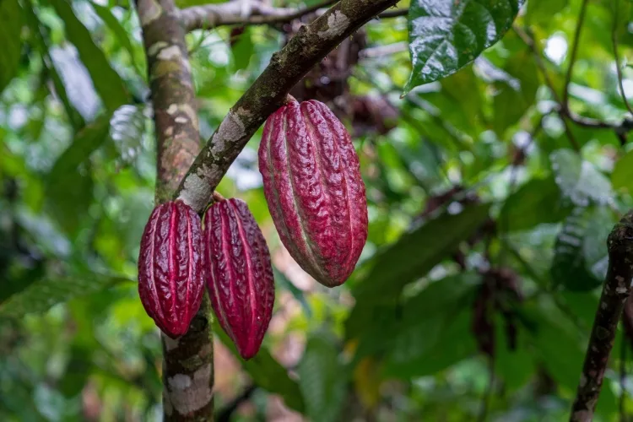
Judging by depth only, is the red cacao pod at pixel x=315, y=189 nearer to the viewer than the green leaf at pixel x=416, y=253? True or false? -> true
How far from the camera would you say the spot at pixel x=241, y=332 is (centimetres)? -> 89 centimetres
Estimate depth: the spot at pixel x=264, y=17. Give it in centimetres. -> 127 centimetres
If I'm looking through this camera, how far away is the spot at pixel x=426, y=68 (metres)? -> 0.87 metres
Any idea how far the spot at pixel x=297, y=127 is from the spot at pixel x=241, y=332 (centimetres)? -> 20 centimetres
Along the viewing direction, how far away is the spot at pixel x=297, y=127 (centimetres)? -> 85 centimetres
